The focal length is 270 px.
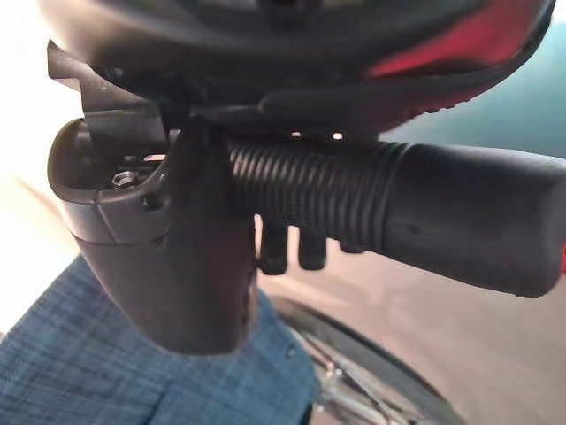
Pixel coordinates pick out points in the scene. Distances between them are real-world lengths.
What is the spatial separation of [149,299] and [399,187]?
0.078 metres

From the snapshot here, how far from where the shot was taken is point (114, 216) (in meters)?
0.064

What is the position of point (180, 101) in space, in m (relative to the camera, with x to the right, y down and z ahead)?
(-0.025, -0.030, 0.066)

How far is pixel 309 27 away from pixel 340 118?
0.025m

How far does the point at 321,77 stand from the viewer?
0.196ft

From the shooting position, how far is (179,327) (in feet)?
0.286

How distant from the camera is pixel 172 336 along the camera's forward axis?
0.297 feet

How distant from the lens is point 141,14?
0.046 m

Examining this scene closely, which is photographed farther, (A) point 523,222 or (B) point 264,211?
(B) point 264,211

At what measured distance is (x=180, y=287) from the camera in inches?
2.99

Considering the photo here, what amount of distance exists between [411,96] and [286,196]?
0.041 meters

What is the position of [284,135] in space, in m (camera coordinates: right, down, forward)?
(0.001, -0.027, 0.084)

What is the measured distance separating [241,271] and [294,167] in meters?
0.039

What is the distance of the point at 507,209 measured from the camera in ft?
0.211

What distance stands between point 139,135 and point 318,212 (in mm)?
51

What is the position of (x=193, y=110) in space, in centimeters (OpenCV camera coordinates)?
(-2.3, -2.9, 7.0)

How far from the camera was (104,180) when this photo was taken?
2.80 inches

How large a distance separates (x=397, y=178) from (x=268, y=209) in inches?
1.53

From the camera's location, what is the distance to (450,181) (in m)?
0.068
